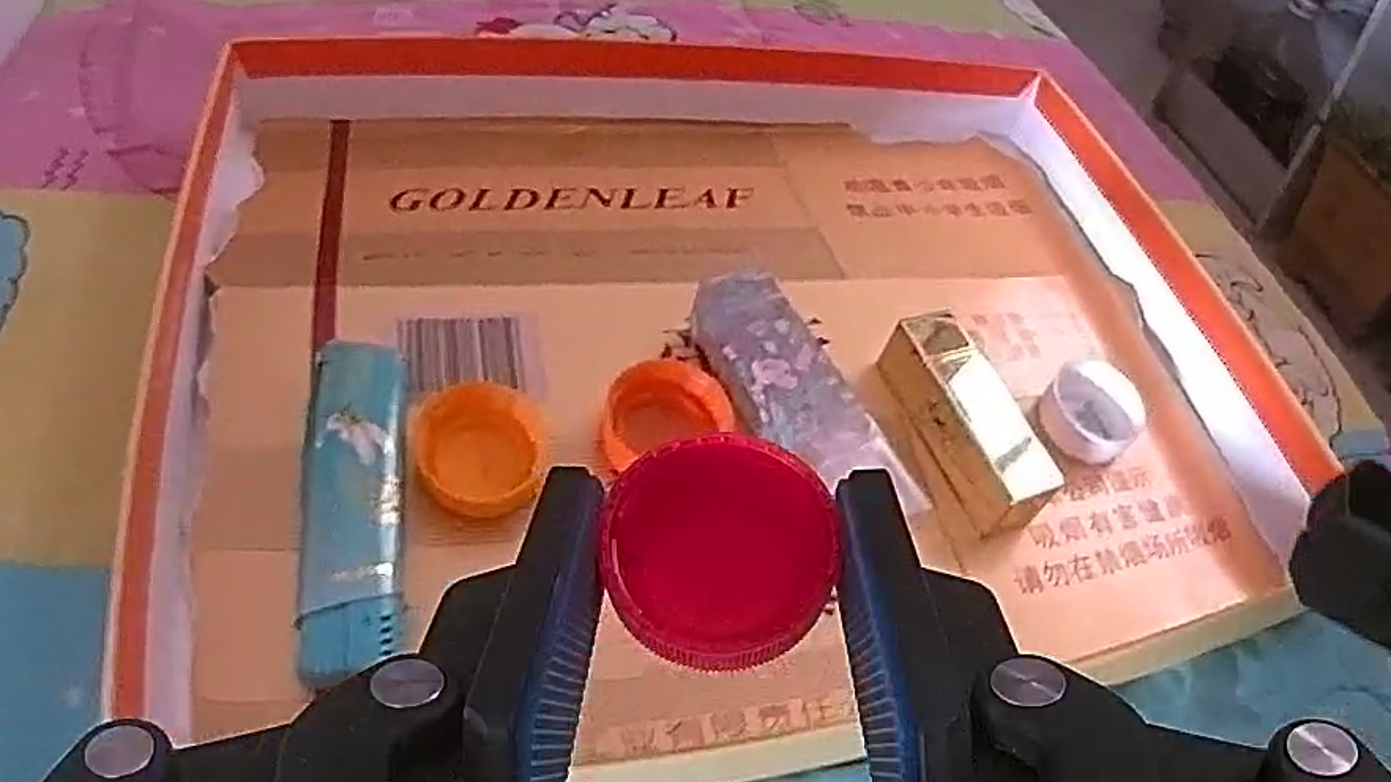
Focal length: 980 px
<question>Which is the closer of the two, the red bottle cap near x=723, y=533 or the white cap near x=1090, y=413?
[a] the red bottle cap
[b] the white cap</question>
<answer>[a]</answer>
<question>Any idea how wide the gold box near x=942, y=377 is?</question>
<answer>0.026 m</answer>
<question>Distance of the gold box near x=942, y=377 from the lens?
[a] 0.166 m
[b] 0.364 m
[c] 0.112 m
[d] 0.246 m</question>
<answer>[d]</answer>
